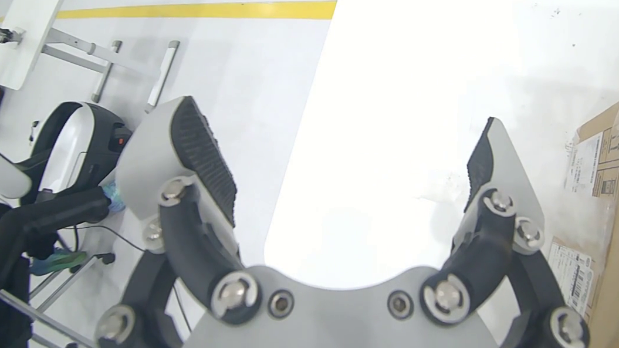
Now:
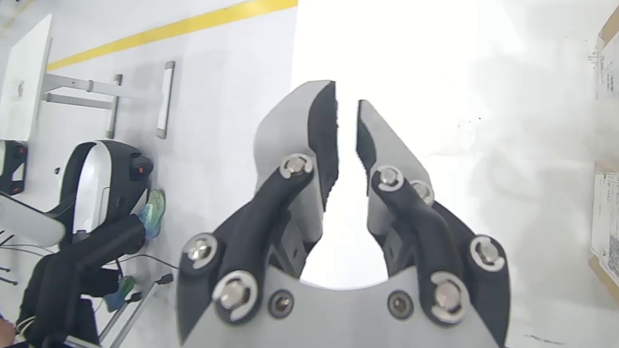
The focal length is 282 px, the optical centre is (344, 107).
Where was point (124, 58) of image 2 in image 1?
[127, 26]
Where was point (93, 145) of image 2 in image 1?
[79, 106]
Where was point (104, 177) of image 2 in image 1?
[83, 141]
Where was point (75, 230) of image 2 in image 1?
[42, 188]
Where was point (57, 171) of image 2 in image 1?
[35, 124]
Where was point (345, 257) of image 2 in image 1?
[326, 273]
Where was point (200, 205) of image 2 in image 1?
hidden
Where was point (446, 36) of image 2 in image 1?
[452, 99]
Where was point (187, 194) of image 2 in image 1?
hidden
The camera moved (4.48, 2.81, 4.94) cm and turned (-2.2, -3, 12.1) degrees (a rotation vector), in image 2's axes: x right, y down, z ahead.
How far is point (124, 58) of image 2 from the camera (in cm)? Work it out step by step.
Same point in image 1: (127, 26)
Lens distortion: too large to triangulate
Estimated depth ≈ 207.2 cm
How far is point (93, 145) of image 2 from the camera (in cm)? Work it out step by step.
Same point in image 1: (79, 106)
Lens distortion: too large to triangulate
Estimated depth ≈ 157.3 cm
